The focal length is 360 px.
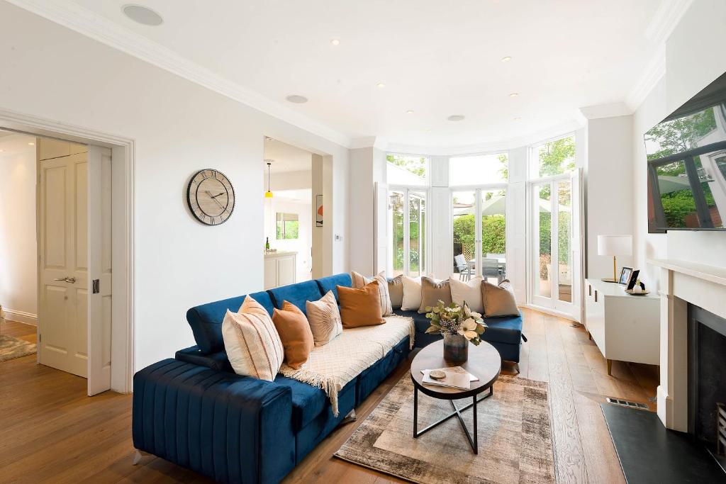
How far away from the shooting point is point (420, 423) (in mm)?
2484

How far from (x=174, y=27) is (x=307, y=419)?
300cm

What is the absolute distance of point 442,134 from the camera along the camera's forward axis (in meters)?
5.93

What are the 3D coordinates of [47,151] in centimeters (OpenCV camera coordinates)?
(-317, -91, 362)

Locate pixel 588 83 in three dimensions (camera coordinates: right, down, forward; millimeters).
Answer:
(2453, -1730, 3918)

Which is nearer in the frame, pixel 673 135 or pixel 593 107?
pixel 673 135

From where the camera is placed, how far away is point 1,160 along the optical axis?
5.36 metres

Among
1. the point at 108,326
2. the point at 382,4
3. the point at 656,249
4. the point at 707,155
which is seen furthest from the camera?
the point at 656,249

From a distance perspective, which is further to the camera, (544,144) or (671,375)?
(544,144)

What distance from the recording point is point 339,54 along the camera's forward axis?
3246 mm

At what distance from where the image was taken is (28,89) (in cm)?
233

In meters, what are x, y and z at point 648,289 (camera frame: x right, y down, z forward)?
(3.02, 0.50, 3.80)

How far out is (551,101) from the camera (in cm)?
447

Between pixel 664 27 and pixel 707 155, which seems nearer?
pixel 707 155

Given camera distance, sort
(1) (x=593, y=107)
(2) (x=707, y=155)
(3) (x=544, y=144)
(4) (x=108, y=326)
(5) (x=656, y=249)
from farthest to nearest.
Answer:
(3) (x=544, y=144) → (1) (x=593, y=107) → (5) (x=656, y=249) → (4) (x=108, y=326) → (2) (x=707, y=155)

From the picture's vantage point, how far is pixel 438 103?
4.50m

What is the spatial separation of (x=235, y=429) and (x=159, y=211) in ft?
7.05

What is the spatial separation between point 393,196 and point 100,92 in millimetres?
4748

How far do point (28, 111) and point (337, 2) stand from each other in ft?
7.11

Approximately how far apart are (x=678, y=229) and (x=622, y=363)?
2.05 m

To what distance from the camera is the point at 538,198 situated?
6.00 m

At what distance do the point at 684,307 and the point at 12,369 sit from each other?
575 centimetres

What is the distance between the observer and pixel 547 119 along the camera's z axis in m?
5.17
